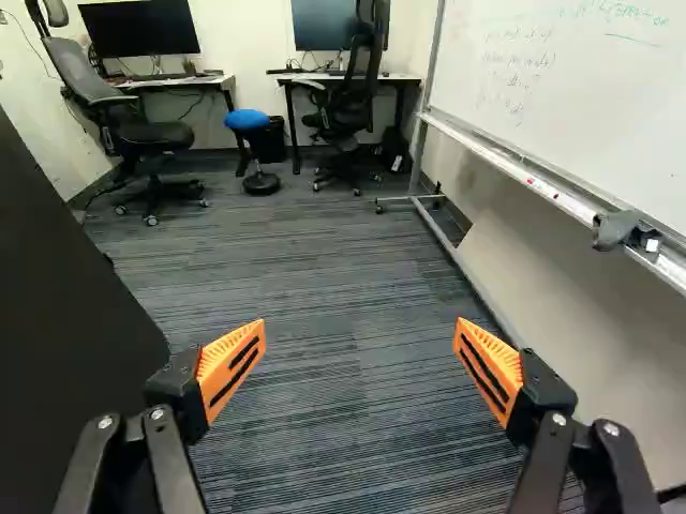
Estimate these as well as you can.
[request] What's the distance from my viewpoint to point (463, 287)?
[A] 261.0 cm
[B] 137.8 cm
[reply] [B]
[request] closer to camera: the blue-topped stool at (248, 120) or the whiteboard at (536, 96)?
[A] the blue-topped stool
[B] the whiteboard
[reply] [B]
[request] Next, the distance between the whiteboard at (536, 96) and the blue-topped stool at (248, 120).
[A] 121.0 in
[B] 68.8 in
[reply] [B]
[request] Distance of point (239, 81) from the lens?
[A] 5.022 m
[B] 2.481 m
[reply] [B]
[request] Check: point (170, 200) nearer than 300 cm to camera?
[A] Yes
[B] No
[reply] [A]
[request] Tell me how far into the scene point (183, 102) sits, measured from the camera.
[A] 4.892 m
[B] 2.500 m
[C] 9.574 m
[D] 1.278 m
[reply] [B]
